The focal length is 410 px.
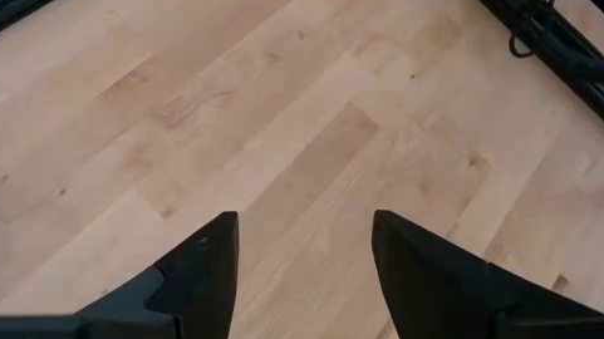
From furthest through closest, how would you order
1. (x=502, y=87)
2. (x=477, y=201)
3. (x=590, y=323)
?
(x=502, y=87), (x=477, y=201), (x=590, y=323)

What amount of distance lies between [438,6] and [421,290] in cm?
58.0

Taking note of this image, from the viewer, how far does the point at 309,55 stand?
487 mm

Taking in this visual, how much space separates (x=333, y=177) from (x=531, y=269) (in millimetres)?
270

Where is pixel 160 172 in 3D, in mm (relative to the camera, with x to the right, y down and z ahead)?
(-141, 3, 393)

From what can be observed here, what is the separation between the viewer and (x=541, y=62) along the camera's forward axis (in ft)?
2.012

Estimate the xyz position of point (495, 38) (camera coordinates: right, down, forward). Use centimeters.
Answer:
(27.3, -18.7, 59.6)

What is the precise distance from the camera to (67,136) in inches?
14.63

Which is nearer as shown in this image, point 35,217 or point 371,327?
point 35,217

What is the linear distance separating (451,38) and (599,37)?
274 millimetres

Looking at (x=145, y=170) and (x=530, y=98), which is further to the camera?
(x=530, y=98)

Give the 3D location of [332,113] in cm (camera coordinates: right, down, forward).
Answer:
(3.4, -6.5, 47.6)

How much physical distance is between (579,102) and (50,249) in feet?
2.296

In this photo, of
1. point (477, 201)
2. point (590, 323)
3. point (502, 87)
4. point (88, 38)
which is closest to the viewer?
point (590, 323)

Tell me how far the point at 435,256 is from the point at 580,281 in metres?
0.565

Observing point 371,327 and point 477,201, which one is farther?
point 477,201

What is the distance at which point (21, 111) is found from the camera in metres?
0.363

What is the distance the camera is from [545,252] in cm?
52.5

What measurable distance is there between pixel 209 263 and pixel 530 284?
0.179 ft

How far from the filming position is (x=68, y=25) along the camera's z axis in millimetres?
398

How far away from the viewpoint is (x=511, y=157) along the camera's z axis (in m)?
0.547

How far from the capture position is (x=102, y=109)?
38.9cm

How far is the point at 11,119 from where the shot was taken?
0.358 meters
